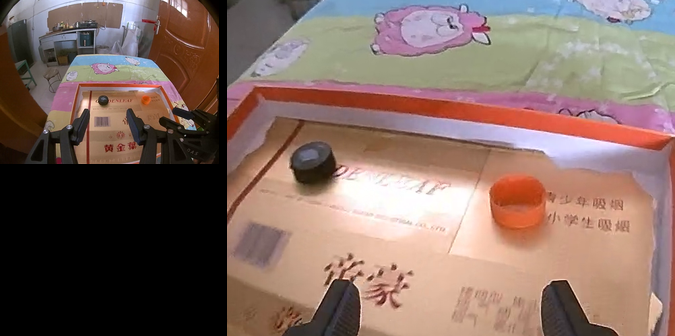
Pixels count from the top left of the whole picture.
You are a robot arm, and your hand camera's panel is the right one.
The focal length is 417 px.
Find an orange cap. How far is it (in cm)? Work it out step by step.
Location: (517, 203)
Opposite edges: (490, 203), (546, 203)
Apparent span = 546 - 490 = 56 px
True span ≈ 3.0 cm
Depth = focal length × true span / apparent span = 417 × 3.0 / 56 = 22.3 cm
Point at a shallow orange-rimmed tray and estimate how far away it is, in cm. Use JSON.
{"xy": [462, 111], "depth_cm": 25.3}
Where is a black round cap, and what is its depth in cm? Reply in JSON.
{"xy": [313, 161], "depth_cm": 25.5}
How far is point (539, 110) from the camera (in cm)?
28.8
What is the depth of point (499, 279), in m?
0.198
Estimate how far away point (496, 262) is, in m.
0.205
